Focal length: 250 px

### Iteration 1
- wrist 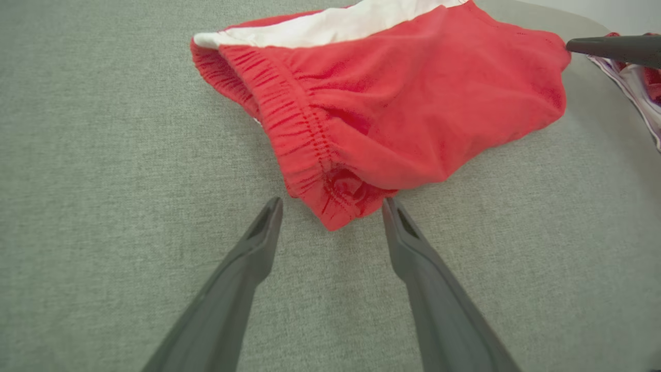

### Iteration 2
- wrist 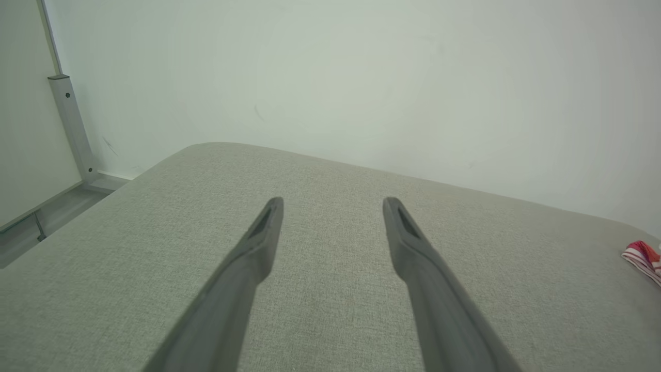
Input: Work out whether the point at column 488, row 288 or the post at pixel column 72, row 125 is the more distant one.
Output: the post at pixel column 72, row 125
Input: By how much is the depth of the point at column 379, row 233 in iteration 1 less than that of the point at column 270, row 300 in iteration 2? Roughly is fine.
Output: 8 cm
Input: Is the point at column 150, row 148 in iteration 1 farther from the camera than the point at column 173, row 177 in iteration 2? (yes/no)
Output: no
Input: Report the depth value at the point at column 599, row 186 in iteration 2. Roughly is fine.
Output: approximately 63 cm
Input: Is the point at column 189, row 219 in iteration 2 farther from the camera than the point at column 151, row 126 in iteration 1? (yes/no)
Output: yes
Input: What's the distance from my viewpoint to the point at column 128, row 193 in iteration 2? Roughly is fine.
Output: approximately 33 cm
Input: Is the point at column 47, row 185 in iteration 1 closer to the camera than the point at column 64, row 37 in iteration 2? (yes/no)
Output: yes
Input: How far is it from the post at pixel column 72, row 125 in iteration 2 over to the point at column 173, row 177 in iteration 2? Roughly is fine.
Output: approximately 57 cm
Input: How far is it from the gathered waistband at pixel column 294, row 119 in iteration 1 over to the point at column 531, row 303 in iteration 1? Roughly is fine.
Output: approximately 17 cm
